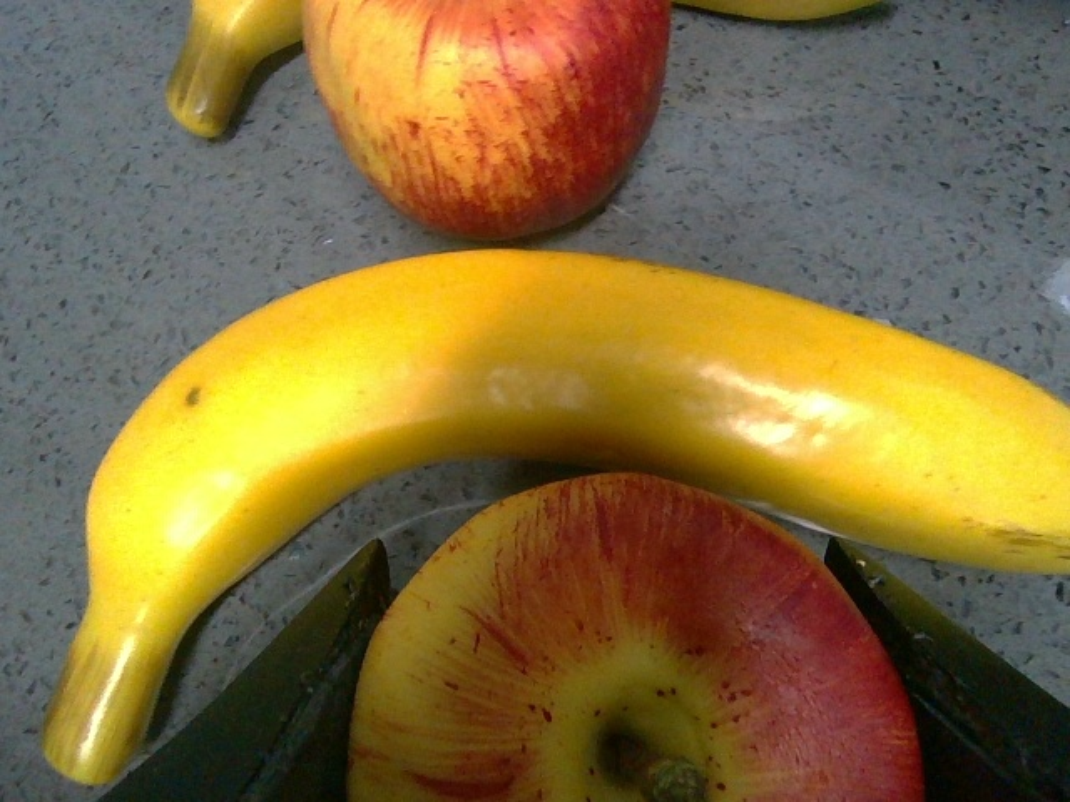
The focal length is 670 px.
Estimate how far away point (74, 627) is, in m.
0.14
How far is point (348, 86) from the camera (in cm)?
11.6
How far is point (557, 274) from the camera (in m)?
0.12
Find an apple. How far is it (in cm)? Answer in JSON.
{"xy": [495, 117], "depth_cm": 11.2}
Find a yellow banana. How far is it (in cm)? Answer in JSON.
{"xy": [833, 418], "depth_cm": 10.7}
